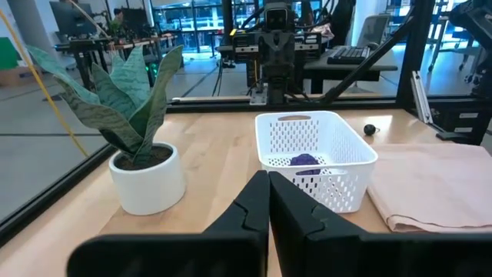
Input: How far away from the viewer does the green leaf at (115, 99) sit?
[A] 31.4 centimeters
[B] 61.3 centimeters
Output: A
Input: Would a 1 centimeter slot accommodate the green leaf at (115, 99) widthwise?
[A] No
[B] Yes
Output: A
